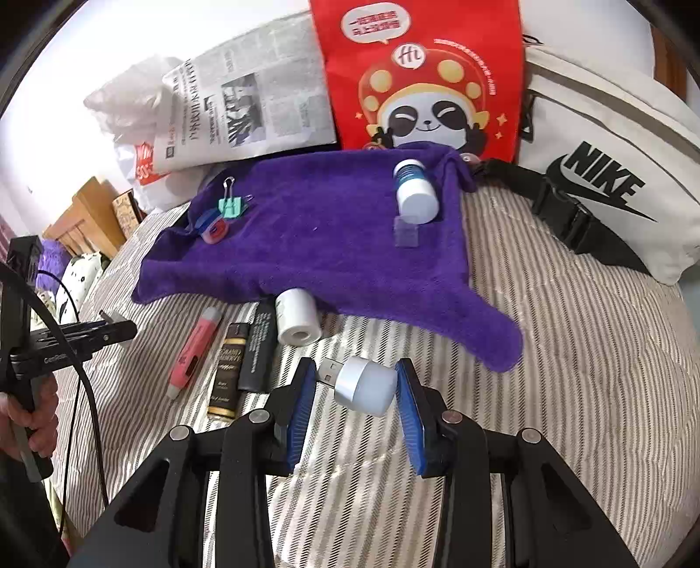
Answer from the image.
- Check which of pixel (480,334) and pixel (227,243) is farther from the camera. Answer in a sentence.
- Measured from the camera, the farther of pixel (480,334) and pixel (227,243) is pixel (227,243).
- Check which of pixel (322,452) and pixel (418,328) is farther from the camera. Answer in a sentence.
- Measured from the camera, the farther of pixel (322,452) and pixel (418,328) is pixel (418,328).
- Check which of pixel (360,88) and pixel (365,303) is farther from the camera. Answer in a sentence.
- Measured from the camera, the farther of pixel (360,88) and pixel (365,303) is pixel (360,88).
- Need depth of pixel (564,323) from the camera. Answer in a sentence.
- Pixel (564,323) sits 16.0 cm from the camera.
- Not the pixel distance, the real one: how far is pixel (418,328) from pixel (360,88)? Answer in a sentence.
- The distance from pixel (418,328) to pixel (360,88) is 27.3 cm.
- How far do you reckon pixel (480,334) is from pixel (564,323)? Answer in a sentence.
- The segment joining pixel (480,334) and pixel (564,323) has a length of 8.4 cm.
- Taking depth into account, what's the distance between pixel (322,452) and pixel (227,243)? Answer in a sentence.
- A string stretched from pixel (322,452) to pixel (227,243) would measure 24.1 cm.
